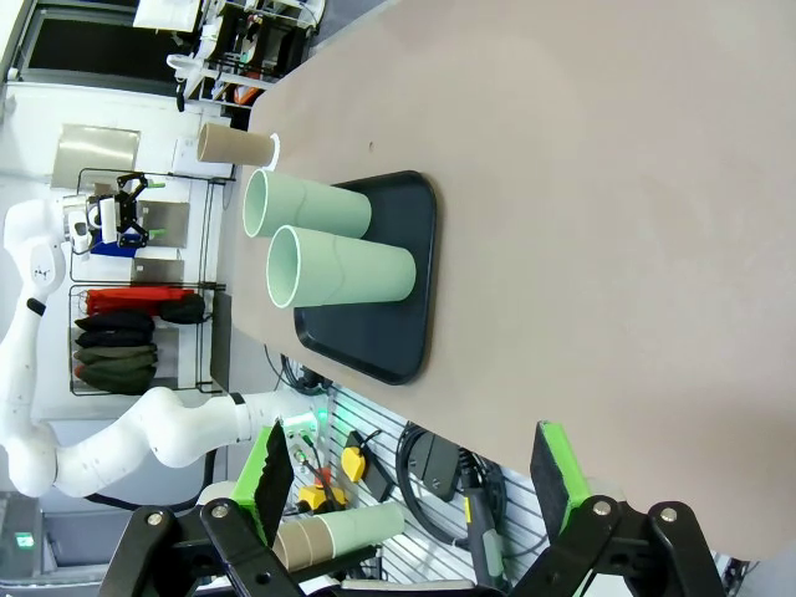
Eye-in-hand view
**So how far away from us is the cup located at (316, 268) in this picture (cm)? Spell it out.**
Forty-four centimetres

**What's the physical length of the cup located at (316, 268) (cm)? Spell it out.**
Seventeen centimetres

**Give me the width of the cup located at (316, 268), please. I need it in cm. Spell it out.**
Seven centimetres

